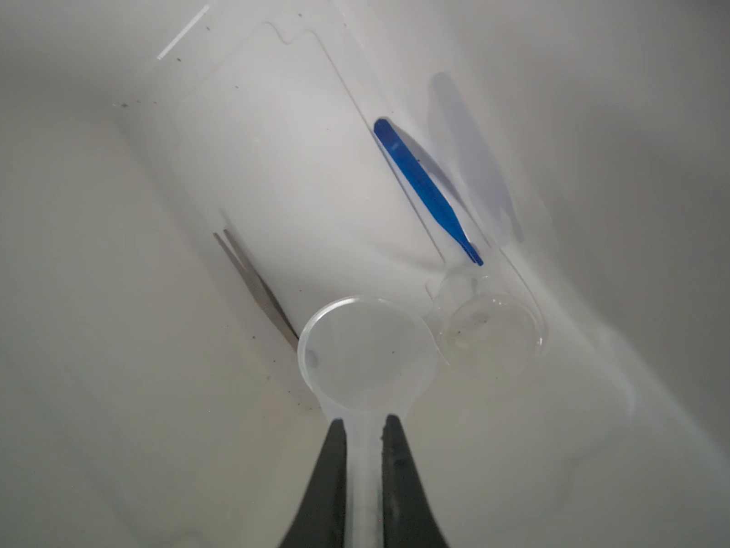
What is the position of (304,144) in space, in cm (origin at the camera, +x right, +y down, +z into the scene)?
(-4.2, -8.3, 20.6)

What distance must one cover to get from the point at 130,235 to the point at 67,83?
96 mm

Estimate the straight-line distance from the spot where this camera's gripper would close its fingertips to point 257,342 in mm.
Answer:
173

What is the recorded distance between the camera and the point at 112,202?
7.65 inches

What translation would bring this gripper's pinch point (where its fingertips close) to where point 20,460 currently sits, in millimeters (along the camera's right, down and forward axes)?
(-131, 21, 22)

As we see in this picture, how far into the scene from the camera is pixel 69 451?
13.1 cm

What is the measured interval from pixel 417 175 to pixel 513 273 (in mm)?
88

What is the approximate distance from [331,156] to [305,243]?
60mm

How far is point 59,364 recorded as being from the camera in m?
0.14

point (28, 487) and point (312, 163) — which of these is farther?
point (312, 163)

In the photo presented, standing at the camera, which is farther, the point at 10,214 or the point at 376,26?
the point at 376,26

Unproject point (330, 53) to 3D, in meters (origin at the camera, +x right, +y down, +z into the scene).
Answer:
(-0.023, -0.132, 0.191)

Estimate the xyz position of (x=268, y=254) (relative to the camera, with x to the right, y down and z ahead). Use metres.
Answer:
(-0.073, -0.014, 0.227)

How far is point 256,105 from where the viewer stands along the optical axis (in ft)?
0.67

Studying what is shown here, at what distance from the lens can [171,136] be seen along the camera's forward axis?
0.710ft

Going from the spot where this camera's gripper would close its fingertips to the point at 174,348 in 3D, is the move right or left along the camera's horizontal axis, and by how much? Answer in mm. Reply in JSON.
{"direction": "left", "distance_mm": 116}

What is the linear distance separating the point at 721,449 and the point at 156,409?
355 millimetres

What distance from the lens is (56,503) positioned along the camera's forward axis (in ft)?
0.40

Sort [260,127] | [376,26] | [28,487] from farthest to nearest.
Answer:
[260,127]
[376,26]
[28,487]

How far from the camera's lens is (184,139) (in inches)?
8.49

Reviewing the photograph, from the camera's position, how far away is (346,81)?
0.635 feet

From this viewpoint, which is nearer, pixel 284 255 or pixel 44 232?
pixel 44 232

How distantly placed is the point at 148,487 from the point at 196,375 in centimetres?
6.0

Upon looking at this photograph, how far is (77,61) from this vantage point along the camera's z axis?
0.18m

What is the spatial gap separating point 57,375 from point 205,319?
89 millimetres

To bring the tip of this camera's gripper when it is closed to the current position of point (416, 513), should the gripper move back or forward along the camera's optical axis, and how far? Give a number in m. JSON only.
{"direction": "back", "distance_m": 0.033}

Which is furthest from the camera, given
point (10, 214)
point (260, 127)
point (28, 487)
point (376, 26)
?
point (260, 127)
